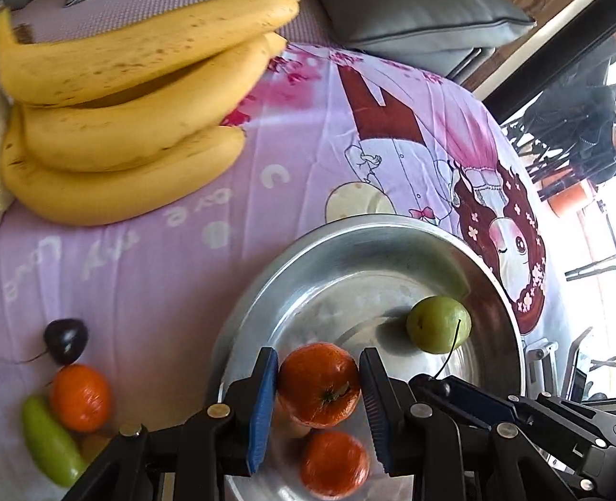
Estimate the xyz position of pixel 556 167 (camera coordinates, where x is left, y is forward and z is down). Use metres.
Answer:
(-0.871, 0.731, -0.327)

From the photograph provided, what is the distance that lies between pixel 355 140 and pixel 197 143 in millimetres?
134

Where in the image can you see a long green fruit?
(50, 441)

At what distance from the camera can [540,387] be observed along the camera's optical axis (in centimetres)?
21.0

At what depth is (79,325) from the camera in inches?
4.72

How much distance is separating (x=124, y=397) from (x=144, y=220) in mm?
108

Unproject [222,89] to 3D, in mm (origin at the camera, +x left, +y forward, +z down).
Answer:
(49, 147, -94)

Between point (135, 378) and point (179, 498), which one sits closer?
point (179, 498)

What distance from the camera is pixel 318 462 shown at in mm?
120

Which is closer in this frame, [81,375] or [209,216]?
[81,375]

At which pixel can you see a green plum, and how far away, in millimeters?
[437, 323], 164 millimeters

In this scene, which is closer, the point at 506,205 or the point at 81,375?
the point at 81,375

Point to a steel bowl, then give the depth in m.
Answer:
[499, 297], 0.192 m

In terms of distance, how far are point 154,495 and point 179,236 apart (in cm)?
14.3

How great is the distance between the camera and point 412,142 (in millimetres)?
264

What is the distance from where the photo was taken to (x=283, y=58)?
0.26 m

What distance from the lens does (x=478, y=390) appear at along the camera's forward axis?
0.426ft

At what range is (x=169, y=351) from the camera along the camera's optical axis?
0.14 m

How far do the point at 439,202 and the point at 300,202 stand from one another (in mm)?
130

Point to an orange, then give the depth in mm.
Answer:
(320, 383), 105 mm

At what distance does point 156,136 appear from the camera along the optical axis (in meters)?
0.13
